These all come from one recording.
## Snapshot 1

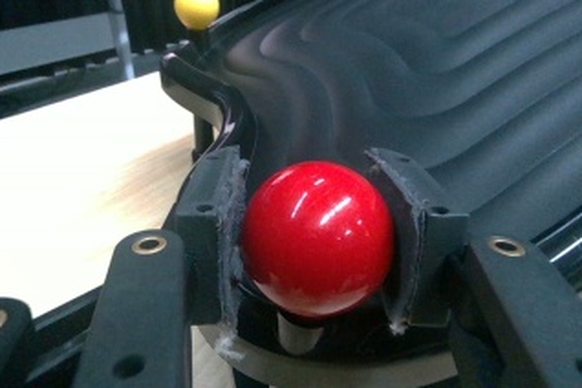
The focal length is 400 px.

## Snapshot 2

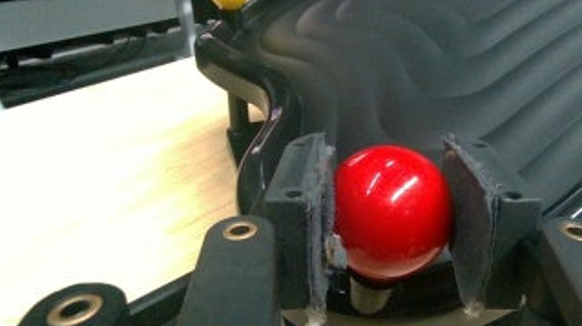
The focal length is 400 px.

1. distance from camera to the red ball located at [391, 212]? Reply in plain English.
Somewhere near 3.5 inches.
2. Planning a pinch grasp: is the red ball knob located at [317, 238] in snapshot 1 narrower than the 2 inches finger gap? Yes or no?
Yes.
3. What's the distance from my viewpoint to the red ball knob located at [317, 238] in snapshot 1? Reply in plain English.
Estimated at 3.1 inches.
